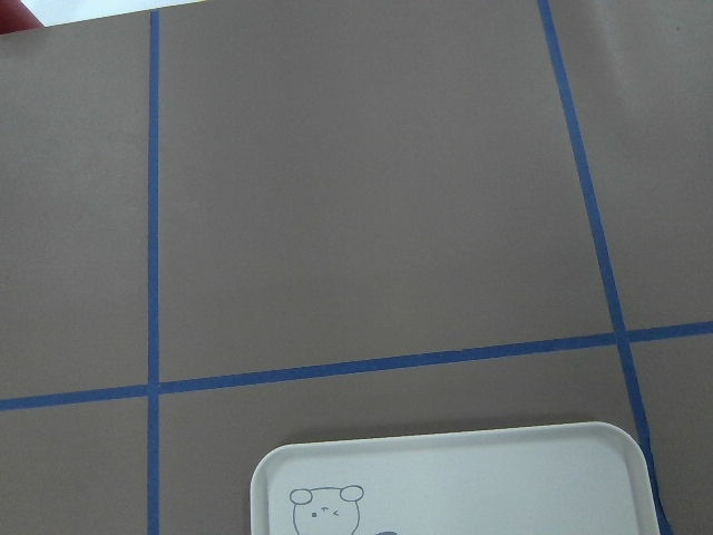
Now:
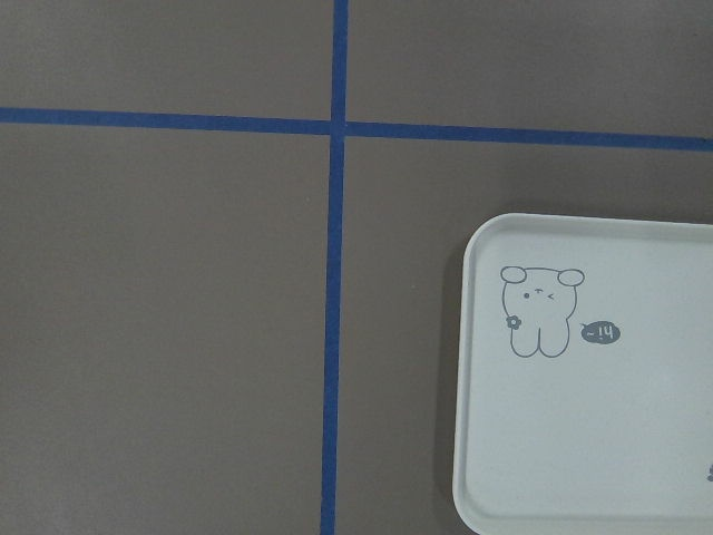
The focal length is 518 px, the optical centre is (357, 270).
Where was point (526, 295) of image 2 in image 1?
[314, 515]
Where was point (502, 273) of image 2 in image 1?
[291, 496]
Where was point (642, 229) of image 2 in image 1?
[408, 441]
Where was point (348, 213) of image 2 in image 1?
[163, 458]
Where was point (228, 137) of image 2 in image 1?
[73, 408]
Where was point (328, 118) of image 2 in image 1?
[145, 382]
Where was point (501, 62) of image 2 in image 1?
[278, 317]
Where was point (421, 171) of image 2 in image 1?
[220, 414]
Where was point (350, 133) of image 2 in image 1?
[163, 391]
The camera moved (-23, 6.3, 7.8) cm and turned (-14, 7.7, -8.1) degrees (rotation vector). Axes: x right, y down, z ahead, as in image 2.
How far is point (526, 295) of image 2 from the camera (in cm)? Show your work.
Match in image 1: (314, 515)
Lens distortion: small
Corrected for the turn = (314, 515) rotated by (14, -7.7, 8.1) degrees = (225, 365)
Parallax in x = 225 - 526 = -301 px
Pixels from centre = 225 - 357 = -132 px
Depth = (focal length × move right - pixels from centre × move ahead) / parallax = (518 × (-23) - (-132) × 7.8) / (-301) = (-11914 - (-1029.6)) / (-301) = -10884.4 / (-301) = 36.2 cm
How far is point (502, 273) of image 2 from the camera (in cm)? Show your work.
Match in image 1: (291, 496)
Lens distortion: small
Corrected for the turn = (291, 496) rotated by (14, -7.7, 8.1) degrees = (204, 346)
Parallax in x = 204 - 502 = -298 px
Pixels from centre = 204 - 357 = -153 px
Depth = (focal length × move right - pixels from centre × move ahead) / parallax = (518 × (-23) - (-153) × 7.8) / (-298) = (-11914 - (-1193.4)) / (-298) = -10720.6 / (-298) = 36.0 cm
